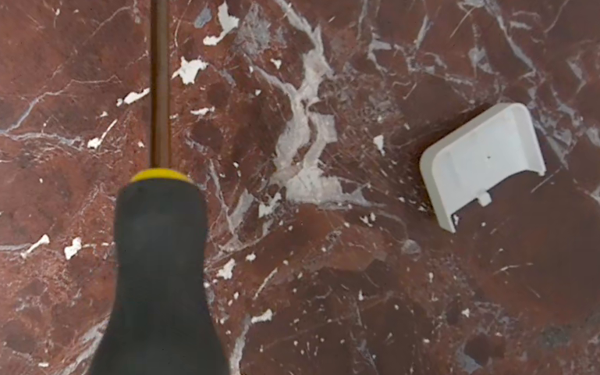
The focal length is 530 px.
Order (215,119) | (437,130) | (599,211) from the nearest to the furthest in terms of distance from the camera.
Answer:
(215,119) < (437,130) < (599,211)

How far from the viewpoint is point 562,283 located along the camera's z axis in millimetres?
327

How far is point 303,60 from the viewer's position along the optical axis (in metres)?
0.230

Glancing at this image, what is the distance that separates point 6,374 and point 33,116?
0.324 ft

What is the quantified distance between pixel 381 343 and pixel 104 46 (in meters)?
0.186

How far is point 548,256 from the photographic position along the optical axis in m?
0.319

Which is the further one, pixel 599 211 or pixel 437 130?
pixel 599 211

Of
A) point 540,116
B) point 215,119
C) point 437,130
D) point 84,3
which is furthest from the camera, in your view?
point 540,116

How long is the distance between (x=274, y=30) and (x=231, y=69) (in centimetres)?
2.4

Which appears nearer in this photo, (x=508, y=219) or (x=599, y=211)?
(x=508, y=219)

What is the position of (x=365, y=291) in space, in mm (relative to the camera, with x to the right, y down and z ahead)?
(27, 45, 269)

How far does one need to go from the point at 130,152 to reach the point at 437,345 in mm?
182

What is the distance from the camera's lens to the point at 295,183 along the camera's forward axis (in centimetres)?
24.0

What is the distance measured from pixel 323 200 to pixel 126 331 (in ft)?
0.579

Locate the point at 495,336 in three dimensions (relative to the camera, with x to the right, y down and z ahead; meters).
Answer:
(0.093, 0.070, 0.313)

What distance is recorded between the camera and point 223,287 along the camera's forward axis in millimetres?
234

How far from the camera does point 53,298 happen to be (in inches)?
7.78

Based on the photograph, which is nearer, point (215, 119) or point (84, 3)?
point (84, 3)

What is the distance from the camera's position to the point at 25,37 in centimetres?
17.3

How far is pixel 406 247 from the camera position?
0.904 ft

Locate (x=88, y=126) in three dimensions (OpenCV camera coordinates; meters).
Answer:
(-0.082, -0.022, 0.191)

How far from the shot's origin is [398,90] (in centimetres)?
25.6

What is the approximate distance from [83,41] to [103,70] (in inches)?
0.51
